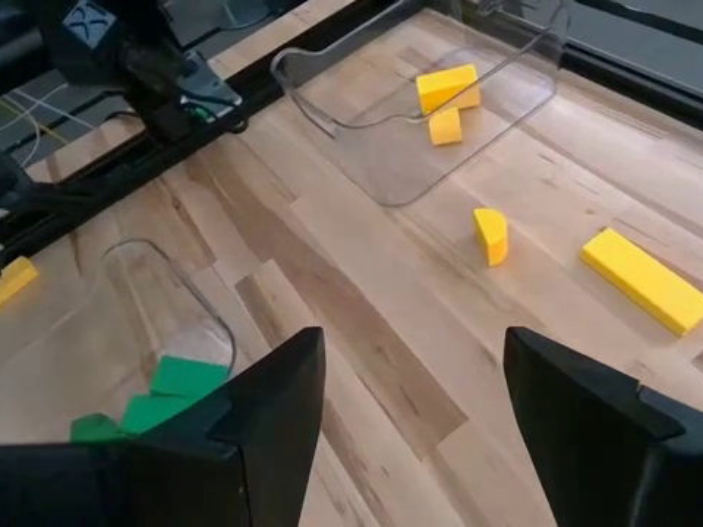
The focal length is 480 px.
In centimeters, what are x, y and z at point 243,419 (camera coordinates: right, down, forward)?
(-1.4, 2.1, 6.5)

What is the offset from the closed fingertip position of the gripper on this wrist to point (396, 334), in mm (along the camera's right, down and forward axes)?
(19, 37, 265)

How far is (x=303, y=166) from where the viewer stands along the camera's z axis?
1.711ft

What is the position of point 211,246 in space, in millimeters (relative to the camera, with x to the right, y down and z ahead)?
(-142, -17, 492)

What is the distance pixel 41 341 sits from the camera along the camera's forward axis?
486 millimetres

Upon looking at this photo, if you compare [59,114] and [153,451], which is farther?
[59,114]

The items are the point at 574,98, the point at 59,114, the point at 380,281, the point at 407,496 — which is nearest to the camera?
the point at 407,496

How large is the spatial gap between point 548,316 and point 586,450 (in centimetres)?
29.4

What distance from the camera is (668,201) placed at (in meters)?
0.367

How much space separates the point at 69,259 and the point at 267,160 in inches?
9.77

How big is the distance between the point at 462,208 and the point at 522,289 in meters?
0.099

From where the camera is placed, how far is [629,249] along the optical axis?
0.337 metres

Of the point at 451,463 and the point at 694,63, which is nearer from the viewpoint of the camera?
the point at 451,463

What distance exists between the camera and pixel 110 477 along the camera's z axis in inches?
1.42

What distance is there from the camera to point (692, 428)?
2.33 inches

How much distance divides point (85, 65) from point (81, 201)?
0.539 ft

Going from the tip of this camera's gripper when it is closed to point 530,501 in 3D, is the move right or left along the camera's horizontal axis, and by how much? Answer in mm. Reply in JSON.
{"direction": "right", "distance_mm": 93}

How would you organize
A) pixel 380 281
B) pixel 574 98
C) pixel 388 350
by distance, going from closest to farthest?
pixel 388 350, pixel 380 281, pixel 574 98

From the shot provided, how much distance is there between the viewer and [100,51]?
0.462 meters

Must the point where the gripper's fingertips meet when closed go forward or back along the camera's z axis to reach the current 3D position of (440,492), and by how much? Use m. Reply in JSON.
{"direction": "forward", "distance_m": 0.192}

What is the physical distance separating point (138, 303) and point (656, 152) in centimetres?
49.9

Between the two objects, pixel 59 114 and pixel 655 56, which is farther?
pixel 59 114

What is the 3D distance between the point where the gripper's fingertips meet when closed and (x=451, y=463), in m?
0.234

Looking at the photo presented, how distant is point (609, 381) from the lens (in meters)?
0.075

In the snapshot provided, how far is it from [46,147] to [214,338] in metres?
2.510

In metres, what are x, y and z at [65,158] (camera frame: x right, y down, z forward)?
(-0.391, -0.143, 0.670)

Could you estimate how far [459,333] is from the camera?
0.358 metres
